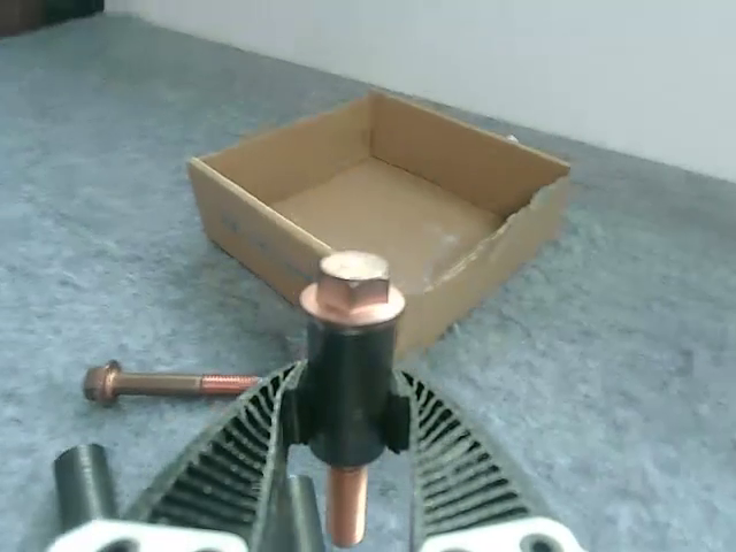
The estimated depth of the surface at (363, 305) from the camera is 10.4 cm.
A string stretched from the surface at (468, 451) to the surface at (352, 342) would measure 2.9 cm.
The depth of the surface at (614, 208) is 35.1 cm.
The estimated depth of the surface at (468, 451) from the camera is 9.3 cm.
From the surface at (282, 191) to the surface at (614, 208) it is 22.3 cm.
